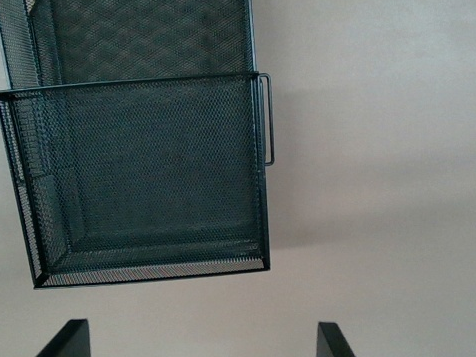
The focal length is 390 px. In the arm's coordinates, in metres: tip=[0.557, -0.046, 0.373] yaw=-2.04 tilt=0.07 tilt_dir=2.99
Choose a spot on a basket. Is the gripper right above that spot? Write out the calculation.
Basket: pixel (135, 109)
Going straight down, the gripper lands at: (215, 185)
Offset right in the picture ≈ -0.103 m
Offset up in the picture ≈ 0.101 m
Picture right, in the arm's axes = (cos(yaw), sin(yaw)) = (cos(-2.04), sin(-2.04)) = (-0.452, -0.892)
Picture up, in the arm's axes = (-sin(yaw), cos(yaw)) = (0.892, -0.452)
Move = offset right × picture right + offset up × picture up = -0.103 × (-0.452, -0.892) + 0.101 × (0.892, -0.452) = (0.137, 0.046) m
Goal = tip + move = (0.557, -0.046) + (0.137, 0.046) = (0.694, 0.000) m
Distance to move = √(0.137² + 0.046²) = 0.145 m
Lined up (within 0.02 m)? 0.145 ≥ 0.02, so no
